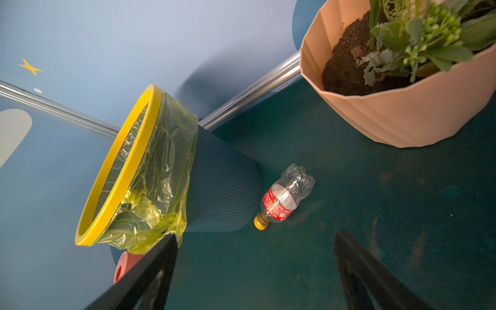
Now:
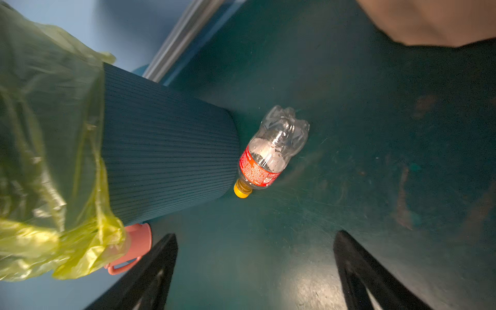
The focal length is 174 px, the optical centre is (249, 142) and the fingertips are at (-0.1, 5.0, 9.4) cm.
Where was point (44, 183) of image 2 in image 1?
[167, 182]
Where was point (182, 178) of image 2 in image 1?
[223, 202]
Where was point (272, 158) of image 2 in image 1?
[287, 198]
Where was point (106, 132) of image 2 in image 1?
[194, 161]
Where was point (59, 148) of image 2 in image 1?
[177, 166]
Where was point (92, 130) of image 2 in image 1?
[189, 159]
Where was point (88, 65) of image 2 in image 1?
[193, 124]
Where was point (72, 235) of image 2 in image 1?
[166, 218]
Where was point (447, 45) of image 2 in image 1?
[395, 146]
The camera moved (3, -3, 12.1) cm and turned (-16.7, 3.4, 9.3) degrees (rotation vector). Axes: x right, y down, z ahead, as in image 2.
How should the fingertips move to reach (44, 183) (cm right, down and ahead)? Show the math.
In image 1: (167, 182)
Lens distortion: small
With the camera's turn undone = (167, 182) rotated by (16.7, -3.4, -9.3) degrees = (161, 145)
Parallax in x = 161 - 44 = 117 px
Pixels from centre = 161 - 249 = -88 px
Depth = (focal length * move right - pixels from centre * move ahead) / parallax = (174 * 3 - (-88) * 12.1) / 117 = (522 - (-1064.8)) / 117 = 1586.8 / 117 = 13.6 cm
Right of the camera ~ -16.1 cm
Down from the camera ~ 3.0 cm
Offset = (right, down, depth) - fingertips = (-16.1, 3.0, 13.6) - (-0.1, 5.0, 9.4) = (-16.0, -2.0, 4.2) cm
If I closed now, would that point be between the fingertips? no
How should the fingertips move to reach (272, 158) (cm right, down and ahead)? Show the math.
In image 1: (287, 198)
Lens distortion: small, but non-square pixels can throw off triangulation
Depth ~ 21.9 cm
Right of the camera = (x - centre x) * depth / focal length = (272 - 249) * 21.9 / 174 = 2.9 cm
Down from the camera = (y - centre y) * depth / focal length = (158 - 142) * 21.9 / 174 = 2.0 cm
Offset = (right, down, depth) - fingertips = (2.9, 2.0, 21.9) - (-0.1, 5.0, 9.4) = (3.0, -3.0, 12.5) cm
If I closed now, would that point be between the fingertips? no
